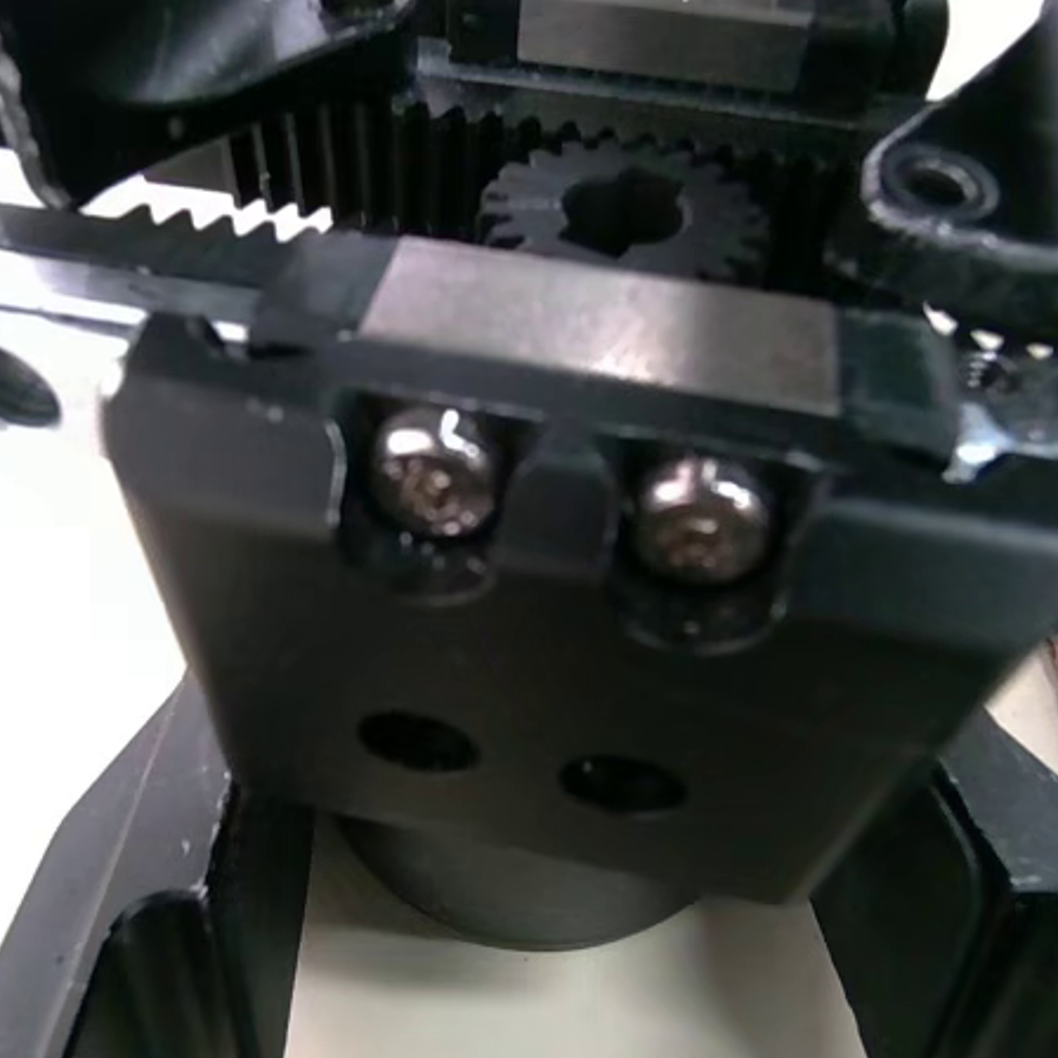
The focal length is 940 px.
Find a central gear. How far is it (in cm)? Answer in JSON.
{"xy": [643, 209], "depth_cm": 5.6}
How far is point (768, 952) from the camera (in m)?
0.084
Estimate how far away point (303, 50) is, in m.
0.058
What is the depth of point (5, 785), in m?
0.088
